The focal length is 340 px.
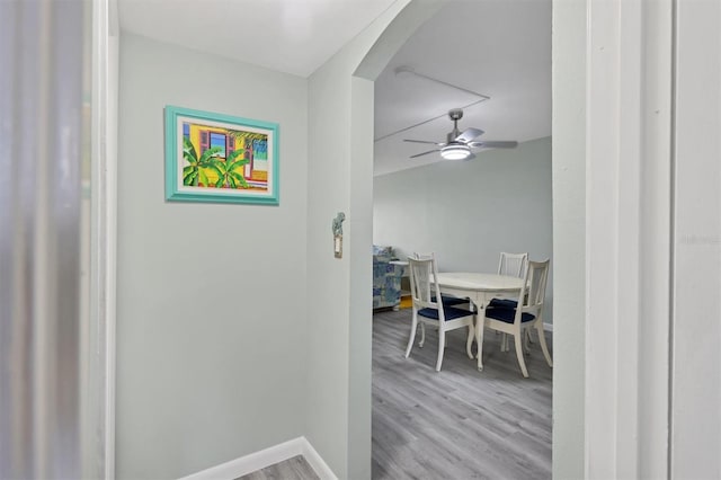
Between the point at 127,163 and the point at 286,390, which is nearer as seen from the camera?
the point at 127,163

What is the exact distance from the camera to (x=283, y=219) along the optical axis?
203 centimetres

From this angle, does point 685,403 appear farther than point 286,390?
No

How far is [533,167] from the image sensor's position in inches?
191

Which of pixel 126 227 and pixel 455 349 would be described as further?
pixel 455 349

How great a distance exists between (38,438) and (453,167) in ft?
20.7

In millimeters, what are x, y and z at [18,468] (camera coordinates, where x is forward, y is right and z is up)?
(203, -203, -135)

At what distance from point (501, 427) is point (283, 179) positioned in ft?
7.24

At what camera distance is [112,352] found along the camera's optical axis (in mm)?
1483

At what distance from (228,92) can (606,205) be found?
188cm

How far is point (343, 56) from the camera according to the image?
174 cm

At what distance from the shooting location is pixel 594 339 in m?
0.54

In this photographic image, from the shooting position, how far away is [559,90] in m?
0.70

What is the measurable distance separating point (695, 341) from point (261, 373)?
1951mm

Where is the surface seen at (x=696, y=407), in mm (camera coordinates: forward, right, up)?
(443, 436, -217)

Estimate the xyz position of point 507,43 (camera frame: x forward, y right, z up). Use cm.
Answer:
(229, 99, 132)

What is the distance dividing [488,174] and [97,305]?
5720 millimetres

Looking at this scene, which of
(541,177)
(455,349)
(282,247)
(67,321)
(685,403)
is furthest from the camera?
(541,177)

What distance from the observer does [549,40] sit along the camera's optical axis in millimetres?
2215

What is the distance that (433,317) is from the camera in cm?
347

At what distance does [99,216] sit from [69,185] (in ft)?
0.73

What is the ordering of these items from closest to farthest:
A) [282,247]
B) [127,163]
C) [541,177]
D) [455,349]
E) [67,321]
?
[67,321]
[127,163]
[282,247]
[455,349]
[541,177]

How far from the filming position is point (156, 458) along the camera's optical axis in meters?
1.70
